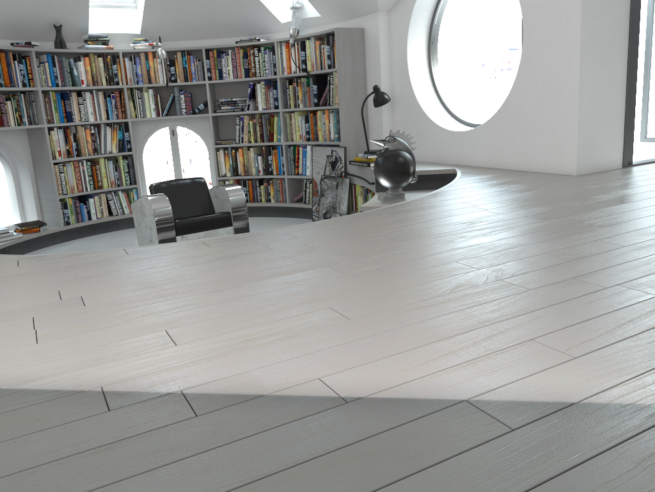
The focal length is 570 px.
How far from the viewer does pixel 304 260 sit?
2296 mm

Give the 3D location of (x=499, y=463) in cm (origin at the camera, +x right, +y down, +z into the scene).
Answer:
(29, 40, 96)

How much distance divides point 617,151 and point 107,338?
395cm

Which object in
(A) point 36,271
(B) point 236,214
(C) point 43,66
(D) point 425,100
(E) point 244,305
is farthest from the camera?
(C) point 43,66

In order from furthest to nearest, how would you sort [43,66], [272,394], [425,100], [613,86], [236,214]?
[43,66] → [425,100] → [236,214] → [613,86] → [272,394]

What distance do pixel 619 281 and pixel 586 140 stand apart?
2564 mm

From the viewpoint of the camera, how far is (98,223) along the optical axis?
6553mm

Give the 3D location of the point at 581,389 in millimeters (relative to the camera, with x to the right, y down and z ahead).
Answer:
(529, 333, 1180)

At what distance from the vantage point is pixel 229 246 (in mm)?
2616

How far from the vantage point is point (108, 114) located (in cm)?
655

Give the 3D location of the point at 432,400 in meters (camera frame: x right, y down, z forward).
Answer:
(0.22, 0.35, 1.17)

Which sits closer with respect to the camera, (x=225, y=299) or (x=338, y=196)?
(x=225, y=299)

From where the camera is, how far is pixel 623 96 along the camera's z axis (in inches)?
165

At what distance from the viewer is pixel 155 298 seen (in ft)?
6.37

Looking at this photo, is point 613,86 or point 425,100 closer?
point 613,86

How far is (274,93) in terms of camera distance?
662 cm

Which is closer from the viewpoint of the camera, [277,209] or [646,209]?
[646,209]

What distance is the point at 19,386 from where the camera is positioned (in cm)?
135

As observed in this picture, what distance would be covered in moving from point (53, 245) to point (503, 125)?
188 inches

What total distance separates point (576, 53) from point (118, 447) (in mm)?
3899

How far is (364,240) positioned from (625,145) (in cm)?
277

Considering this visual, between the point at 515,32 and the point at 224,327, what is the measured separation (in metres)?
33.4

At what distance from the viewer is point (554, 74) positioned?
410 centimetres
